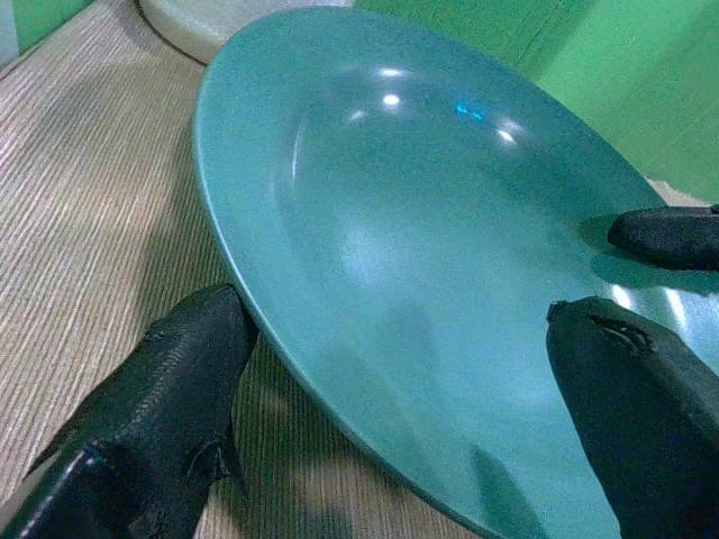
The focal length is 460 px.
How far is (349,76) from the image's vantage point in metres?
0.184

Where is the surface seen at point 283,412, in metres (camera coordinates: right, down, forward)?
(-0.021, 0.038, 0.122)

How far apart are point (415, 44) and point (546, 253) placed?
114 mm

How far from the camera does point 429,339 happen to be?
0.136 metres

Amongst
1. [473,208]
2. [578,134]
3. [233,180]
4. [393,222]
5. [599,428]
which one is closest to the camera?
[599,428]

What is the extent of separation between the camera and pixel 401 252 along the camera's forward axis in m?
0.155

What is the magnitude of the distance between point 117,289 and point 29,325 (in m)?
0.022

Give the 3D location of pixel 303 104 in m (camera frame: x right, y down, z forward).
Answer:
(-0.021, -0.057, 0.161)

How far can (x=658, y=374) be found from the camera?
69 millimetres

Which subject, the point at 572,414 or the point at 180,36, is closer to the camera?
the point at 572,414

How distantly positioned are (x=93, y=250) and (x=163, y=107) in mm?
86

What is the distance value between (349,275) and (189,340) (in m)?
0.068

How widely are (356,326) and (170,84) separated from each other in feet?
0.491

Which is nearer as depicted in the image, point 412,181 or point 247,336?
point 247,336

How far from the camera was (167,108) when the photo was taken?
191 millimetres

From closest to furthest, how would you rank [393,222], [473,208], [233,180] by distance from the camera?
1. [233,180]
2. [393,222]
3. [473,208]

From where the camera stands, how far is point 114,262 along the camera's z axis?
5.20 inches

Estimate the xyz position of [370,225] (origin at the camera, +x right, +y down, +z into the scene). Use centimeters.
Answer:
(0.2, -1.5, 15.6)

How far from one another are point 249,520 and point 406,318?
67 mm

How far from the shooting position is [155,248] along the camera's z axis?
141 millimetres

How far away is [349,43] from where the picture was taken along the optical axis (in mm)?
187

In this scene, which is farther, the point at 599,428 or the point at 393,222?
the point at 393,222

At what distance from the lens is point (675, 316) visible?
20.5 cm
